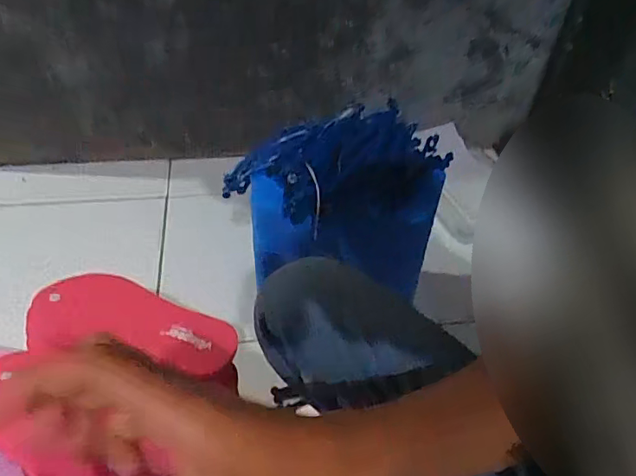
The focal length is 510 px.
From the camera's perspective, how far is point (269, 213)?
70.8 cm

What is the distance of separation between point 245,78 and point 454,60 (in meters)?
0.51

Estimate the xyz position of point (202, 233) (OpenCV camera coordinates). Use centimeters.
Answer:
(-24.1, -0.9, 106.8)

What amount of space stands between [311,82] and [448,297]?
0.58 meters

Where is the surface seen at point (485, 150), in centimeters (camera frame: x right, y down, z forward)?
(38.1, -19.8, 118.2)

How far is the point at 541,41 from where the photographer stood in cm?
106.5

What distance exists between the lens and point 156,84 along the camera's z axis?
3.618 feet

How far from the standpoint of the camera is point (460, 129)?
1.16 meters

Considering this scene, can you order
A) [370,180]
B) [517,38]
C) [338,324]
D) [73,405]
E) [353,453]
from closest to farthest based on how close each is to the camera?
[73,405] → [353,453] → [338,324] → [370,180] → [517,38]

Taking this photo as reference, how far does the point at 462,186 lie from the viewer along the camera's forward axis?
118.8 centimetres

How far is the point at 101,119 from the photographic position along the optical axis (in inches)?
43.86

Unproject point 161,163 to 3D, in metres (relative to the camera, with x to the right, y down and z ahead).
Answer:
(-0.359, -0.170, 1.169)

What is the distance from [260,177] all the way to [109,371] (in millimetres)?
524

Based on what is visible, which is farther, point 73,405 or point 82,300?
point 82,300

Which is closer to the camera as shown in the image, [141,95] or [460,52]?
[141,95]

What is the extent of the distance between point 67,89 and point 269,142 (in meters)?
0.54

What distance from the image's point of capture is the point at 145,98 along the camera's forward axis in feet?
3.69

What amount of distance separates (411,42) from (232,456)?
1102mm

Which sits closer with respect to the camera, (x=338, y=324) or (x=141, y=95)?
(x=338, y=324)

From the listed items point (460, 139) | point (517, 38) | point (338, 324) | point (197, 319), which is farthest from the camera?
point (460, 139)

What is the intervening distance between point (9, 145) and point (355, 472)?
1.14 m

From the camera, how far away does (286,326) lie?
47.0cm

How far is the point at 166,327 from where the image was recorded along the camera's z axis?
57.4cm
